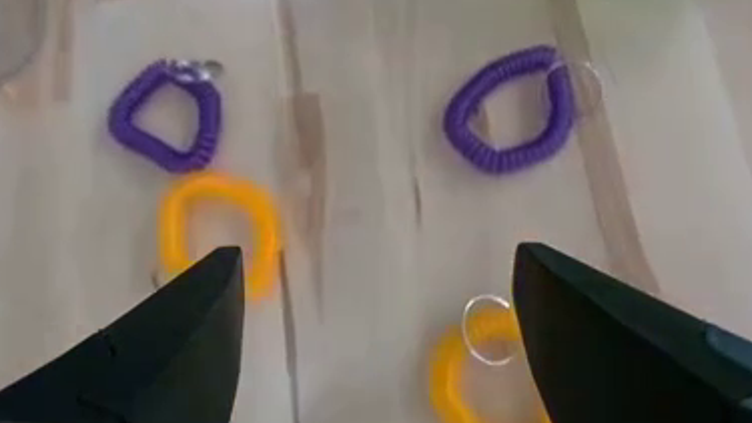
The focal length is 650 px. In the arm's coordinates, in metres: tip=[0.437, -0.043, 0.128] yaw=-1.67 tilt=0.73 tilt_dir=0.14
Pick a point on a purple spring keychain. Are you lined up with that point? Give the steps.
Purple spring keychain: at (530, 61)
Going straight down, the gripper lands at: (436, 343)
Error right in the picture ≈ 0.042 m
Error up in the picture ≈ 0.106 m
Picture right, in the arm's axes = (cos(yaw), sin(yaw)) = (cos(-1.67), sin(-1.67)) = (-0.099, -0.995)
Picture up, in the arm's axes = (-sin(yaw), cos(yaw)) = (0.995, -0.099)
Move = error right × picture right + error up × picture up = 0.042 × (-0.099, -0.995) + 0.106 × (0.995, -0.099) = (0.101, -0.052) m
Target = tip + move = (0.437, -0.043) + (0.101, -0.052) = (0.538, -0.095) m
Distance to move = √(0.101² + (-0.052)²) = 0.114 m
Lined up (within 0.02 m)? 0.114 ≥ 0.02, so no
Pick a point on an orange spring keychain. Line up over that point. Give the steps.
Orange spring keychain: at (490, 323)
Going straight down, the gripper lands at: (436, 343)
Error right in the picture ≈ 0.018 m
Error up in the picture ≈ 0.007 m
Picture right, in the arm's axes = (cos(yaw), sin(yaw)) = (cos(-1.67), sin(-1.67)) = (-0.099, -0.995)
Picture up, in the arm's axes = (-sin(yaw), cos(yaw)) = (0.995, -0.099)
Move = error right × picture right + error up × picture up = 0.018 × (-0.099, -0.995) + 0.007 × (0.995, -0.099) = (0.005, -0.019) m
Target = tip + move = (0.437, -0.043) + (0.005, -0.019) = (0.442, -0.062) m
Distance to move = √(0.005² + (-0.019)²) = 0.01965 m
Lined up before moving (within 0.02 m)? 0.01965 < 0.02, so yes
